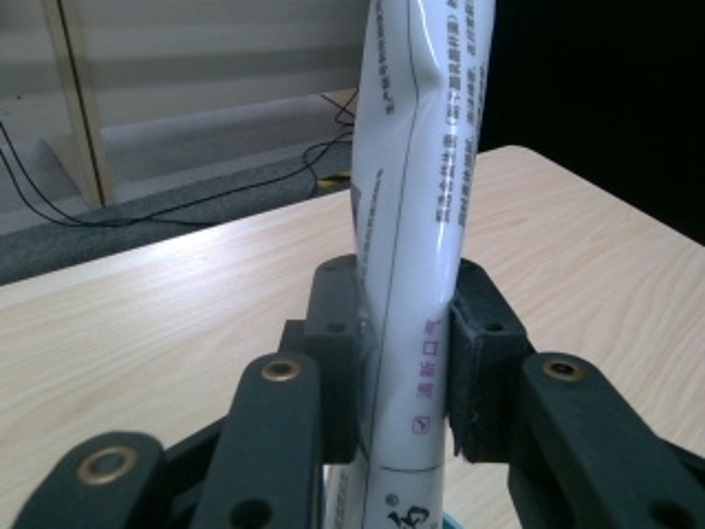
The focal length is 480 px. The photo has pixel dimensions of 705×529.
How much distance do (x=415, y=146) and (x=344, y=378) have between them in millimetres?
43

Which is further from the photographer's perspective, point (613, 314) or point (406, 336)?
point (613, 314)

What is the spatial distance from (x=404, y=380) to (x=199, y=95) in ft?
4.902

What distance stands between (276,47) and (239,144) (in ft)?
1.370

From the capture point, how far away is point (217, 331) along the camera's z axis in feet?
0.989

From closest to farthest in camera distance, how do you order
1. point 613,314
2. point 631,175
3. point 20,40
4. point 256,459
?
point 256,459, point 613,314, point 631,175, point 20,40

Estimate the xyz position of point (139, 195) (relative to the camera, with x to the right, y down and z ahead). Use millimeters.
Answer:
(-676, -220, 1514)

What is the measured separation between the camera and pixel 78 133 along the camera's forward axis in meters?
1.242

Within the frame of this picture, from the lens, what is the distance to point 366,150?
0.093m

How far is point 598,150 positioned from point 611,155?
0.023m

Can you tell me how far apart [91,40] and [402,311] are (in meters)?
1.341

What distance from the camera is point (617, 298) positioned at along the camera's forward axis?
0.391m

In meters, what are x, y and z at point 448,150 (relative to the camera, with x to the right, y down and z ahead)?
(0.017, -0.020, 0.086)

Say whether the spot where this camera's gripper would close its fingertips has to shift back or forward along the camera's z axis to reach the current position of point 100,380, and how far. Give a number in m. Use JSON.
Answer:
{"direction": "forward", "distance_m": 0.149}

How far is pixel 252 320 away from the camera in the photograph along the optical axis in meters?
0.312

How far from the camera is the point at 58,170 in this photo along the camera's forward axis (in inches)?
59.94

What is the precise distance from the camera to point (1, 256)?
3.942 ft

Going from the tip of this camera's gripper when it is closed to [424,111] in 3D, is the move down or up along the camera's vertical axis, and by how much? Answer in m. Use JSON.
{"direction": "up", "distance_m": 0.035}

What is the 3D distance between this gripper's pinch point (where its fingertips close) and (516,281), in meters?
0.301

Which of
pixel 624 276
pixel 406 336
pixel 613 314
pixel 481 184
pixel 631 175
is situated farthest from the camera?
pixel 631 175

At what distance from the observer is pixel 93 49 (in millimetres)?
1150

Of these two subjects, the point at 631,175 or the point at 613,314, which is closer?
the point at 613,314

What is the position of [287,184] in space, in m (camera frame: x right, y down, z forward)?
(-0.236, -0.291, 1.736)

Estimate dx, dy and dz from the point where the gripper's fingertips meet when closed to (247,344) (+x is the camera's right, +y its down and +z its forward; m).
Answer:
(-0.074, 0.042, 0.183)

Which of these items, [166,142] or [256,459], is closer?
[256,459]

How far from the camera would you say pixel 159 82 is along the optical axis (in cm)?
130.6

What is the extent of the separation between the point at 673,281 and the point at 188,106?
4.390 ft
